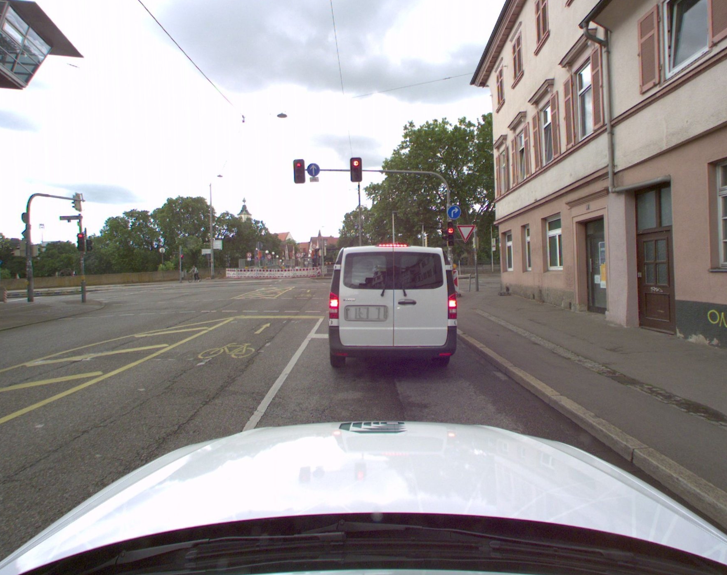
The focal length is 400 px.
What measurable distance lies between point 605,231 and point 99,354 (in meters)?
11.2

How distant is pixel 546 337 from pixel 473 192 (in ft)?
118

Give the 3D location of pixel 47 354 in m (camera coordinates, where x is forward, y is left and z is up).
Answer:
(7.56, 5.89, -1.22)

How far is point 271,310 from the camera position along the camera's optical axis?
13.6m

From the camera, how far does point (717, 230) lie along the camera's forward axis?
677cm

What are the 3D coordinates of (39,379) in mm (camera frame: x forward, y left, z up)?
(5758, 4586, -1270)

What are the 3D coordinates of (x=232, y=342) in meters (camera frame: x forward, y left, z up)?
(8.27, 2.68, -1.10)

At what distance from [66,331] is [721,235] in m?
14.3

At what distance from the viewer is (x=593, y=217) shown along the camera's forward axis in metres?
10.3

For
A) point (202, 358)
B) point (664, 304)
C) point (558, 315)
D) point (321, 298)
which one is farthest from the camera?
point (321, 298)

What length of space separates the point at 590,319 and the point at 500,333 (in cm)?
312

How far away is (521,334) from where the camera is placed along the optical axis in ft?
27.6

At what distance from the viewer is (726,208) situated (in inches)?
262

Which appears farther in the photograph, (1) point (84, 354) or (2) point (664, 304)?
(2) point (664, 304)

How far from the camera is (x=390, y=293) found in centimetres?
555

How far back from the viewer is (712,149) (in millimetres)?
6594

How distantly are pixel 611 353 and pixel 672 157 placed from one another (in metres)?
3.98

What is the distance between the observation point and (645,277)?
28.8ft

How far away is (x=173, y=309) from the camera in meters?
15.1

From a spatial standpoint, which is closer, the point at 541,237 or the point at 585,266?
the point at 585,266

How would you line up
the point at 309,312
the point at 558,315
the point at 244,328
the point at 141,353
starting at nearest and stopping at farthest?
the point at 141,353 < the point at 244,328 < the point at 558,315 < the point at 309,312

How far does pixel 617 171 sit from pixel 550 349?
16.2 ft

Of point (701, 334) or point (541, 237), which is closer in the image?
point (701, 334)
